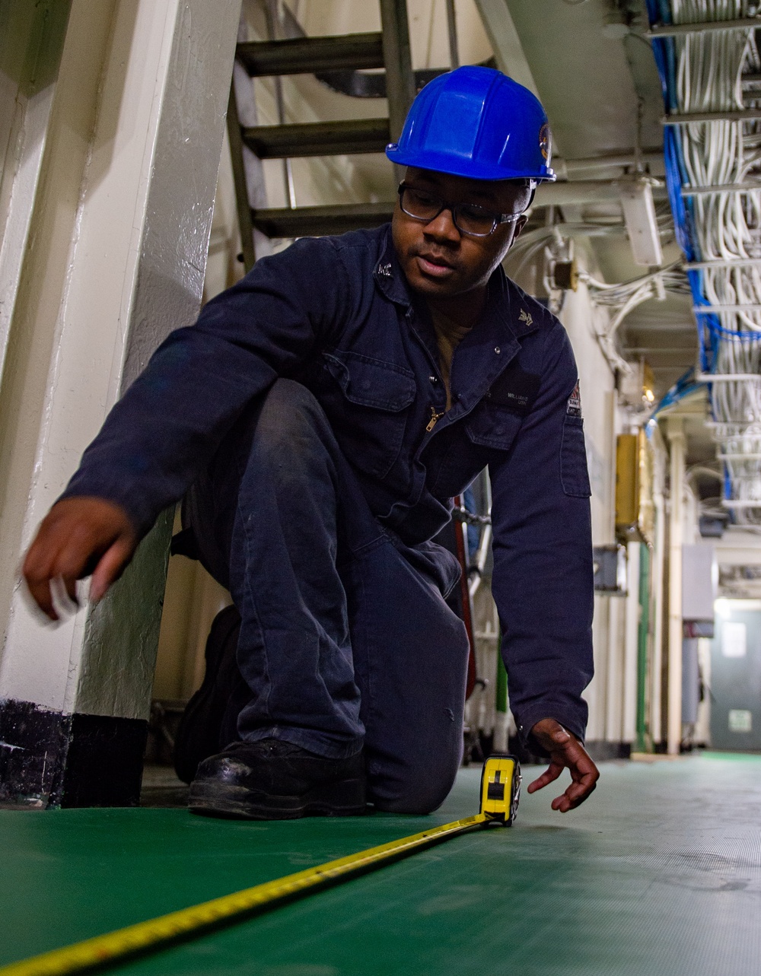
Is the boot sole at pixel x=275, y=804 more distant from the camera than 300 centimetres?
Answer: no
Is the eyeglasses more distant from the camera than 300 centimetres?
Answer: no
Is the black work boot at pixel x=210, y=697 more distant from the camera than 100 centimetres?
Answer: yes
Is the blue hard hat more distant from the camera than 75 centimetres?
Answer: yes
Is the surface at x=390, y=443 more distant from the camera than 110 centimetres?
Answer: yes
Is the navy blue coveralls more distant from the camera than 70 centimetres?
Answer: yes
